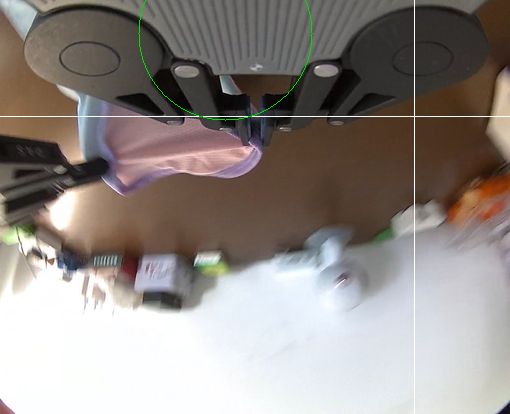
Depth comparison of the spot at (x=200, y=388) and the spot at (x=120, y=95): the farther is the spot at (x=200, y=388).
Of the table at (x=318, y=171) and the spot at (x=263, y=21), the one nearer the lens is the spot at (x=263, y=21).
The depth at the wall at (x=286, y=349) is 36.3 centimetres.
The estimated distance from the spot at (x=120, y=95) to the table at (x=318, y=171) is 24.8 centimetres.
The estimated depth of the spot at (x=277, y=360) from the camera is 35.4 centimetres.
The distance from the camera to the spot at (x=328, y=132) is 23.2 centimetres.
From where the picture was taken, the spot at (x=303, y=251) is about 43.1 centimetres away.
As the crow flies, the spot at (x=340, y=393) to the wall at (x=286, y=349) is 13.7 centimetres.
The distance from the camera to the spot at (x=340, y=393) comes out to 29.2 centimetres.
